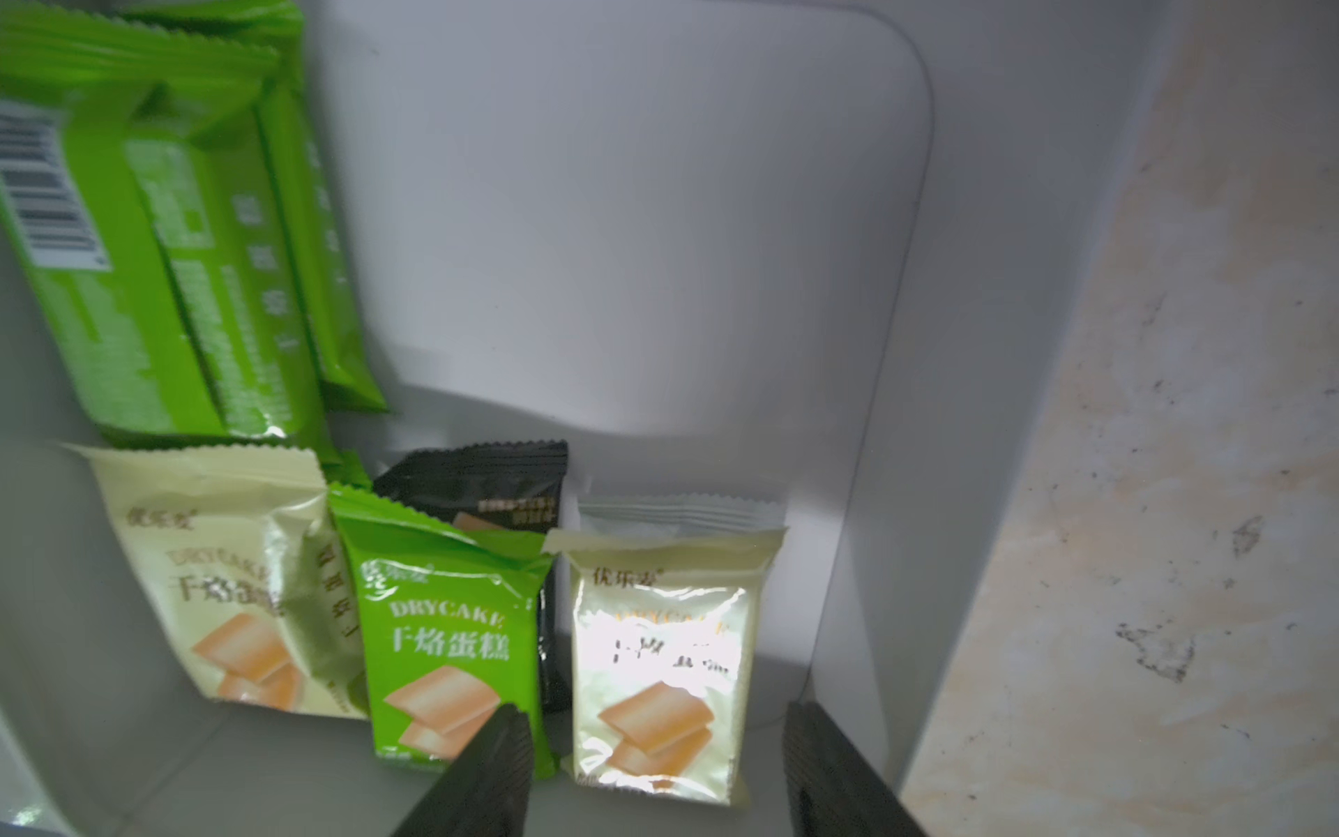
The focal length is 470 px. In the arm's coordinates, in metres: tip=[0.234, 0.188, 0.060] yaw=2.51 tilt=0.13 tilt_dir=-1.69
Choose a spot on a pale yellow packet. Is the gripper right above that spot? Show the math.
Pale yellow packet: at (660, 636)
Spot straight below the gripper: (667, 656)
Offset right in the image: about -0.002 m
Offset up in the image: about 0.004 m
Image right, in the arm's axes = (cos(yaw), sin(yaw)) = (cos(2.51), sin(2.51)) = (-0.807, 0.590)
Image up, in the arm's axes = (-sin(yaw), cos(yaw)) = (-0.590, -0.807)
Move = offset right * image right + offset up * image up = -0.002 * (-0.807, 0.590) + 0.004 * (-0.590, -0.807) = (-0.001, -0.004) m
New position = tip + move = (0.234, 0.188) + (-0.001, -0.004) = (0.233, 0.184) m
Length of the move = sqrt((-0.001)^2 + (-0.004)^2) = 0.004 m
Lined up (within 0.02 m)? 0.004 < 0.02, so yes
